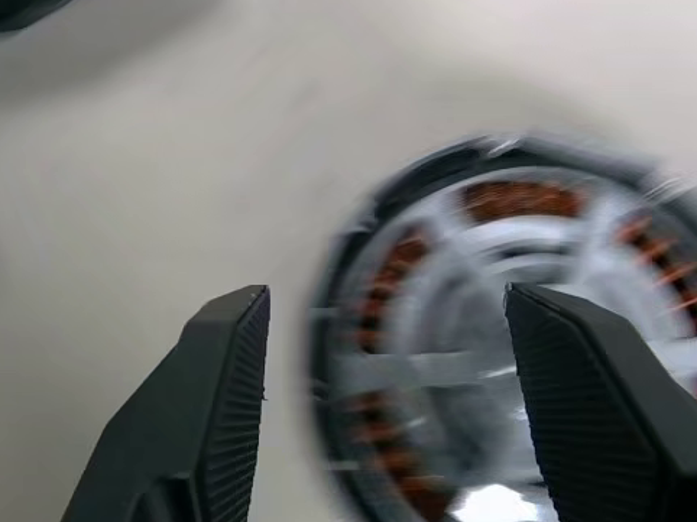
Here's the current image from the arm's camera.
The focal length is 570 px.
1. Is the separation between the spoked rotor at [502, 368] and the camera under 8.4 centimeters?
No
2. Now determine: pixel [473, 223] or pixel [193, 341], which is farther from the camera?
Pixel [473, 223]
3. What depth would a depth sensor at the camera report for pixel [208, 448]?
6 centimeters
